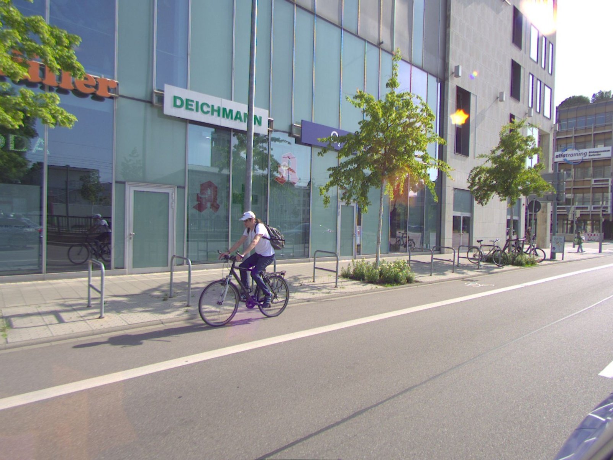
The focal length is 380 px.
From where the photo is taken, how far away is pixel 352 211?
16041mm

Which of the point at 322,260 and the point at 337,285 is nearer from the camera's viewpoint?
the point at 337,285

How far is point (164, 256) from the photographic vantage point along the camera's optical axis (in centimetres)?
1077

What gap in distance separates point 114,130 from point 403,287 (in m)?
8.58

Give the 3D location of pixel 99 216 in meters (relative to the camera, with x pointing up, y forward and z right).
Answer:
(0.33, 9.54, -5.28)

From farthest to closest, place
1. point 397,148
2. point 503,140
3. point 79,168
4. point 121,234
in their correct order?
point 503,140, point 397,148, point 121,234, point 79,168

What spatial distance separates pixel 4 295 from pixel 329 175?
7.79 m

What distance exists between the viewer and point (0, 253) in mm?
8414

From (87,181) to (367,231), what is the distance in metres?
11.0

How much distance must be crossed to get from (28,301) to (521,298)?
10027mm

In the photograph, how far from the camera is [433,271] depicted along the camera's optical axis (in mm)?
13268

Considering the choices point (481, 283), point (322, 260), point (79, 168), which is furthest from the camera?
point (322, 260)

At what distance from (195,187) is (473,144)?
57.3 ft

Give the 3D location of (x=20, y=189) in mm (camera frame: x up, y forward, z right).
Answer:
(901, 8489, -6551)

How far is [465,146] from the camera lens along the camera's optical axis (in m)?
22.4

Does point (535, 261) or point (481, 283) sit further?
point (535, 261)

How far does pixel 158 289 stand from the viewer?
8285mm

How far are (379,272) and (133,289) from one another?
646 centimetres

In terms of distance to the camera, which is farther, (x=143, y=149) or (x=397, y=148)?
(x=397, y=148)

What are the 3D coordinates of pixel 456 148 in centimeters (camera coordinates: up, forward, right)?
(437, 2130, 832)

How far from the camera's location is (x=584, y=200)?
6244 cm

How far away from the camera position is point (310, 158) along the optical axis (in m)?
14.3

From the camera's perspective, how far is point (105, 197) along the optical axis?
31.6 ft
